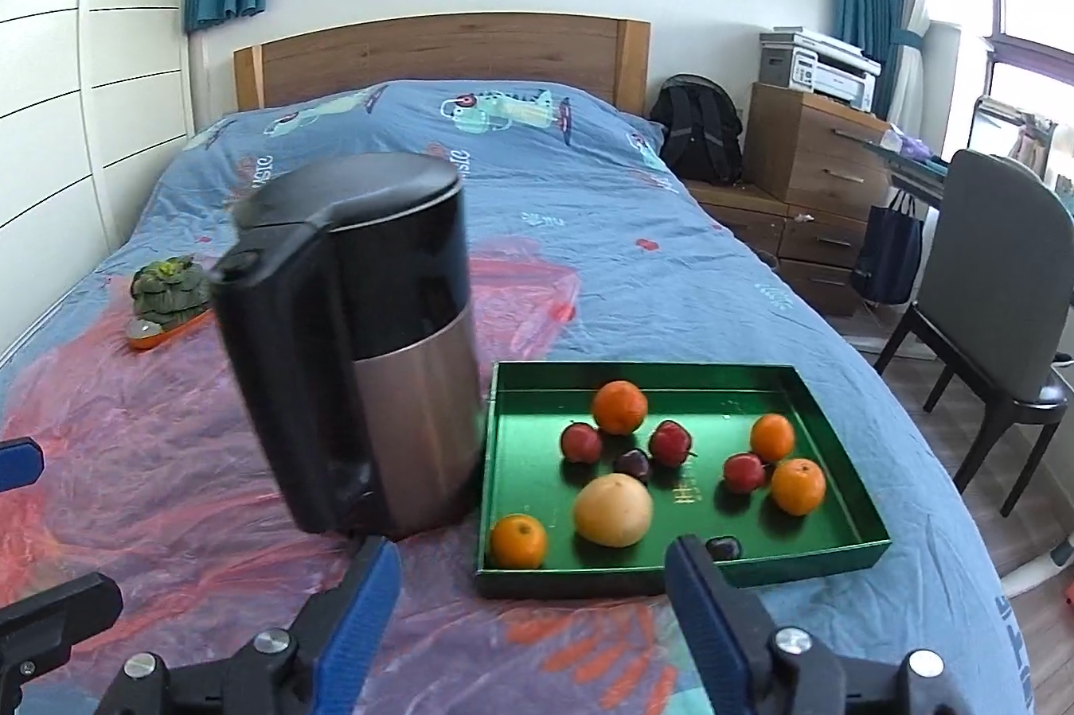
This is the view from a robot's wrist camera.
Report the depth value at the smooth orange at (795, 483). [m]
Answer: 0.324 m
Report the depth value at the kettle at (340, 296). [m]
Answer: 0.208 m
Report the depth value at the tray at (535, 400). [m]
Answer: 0.443 m
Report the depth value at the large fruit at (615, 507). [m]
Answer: 0.308 m
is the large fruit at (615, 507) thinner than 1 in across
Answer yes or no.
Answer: No
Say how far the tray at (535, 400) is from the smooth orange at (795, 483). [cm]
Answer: 23.5 cm
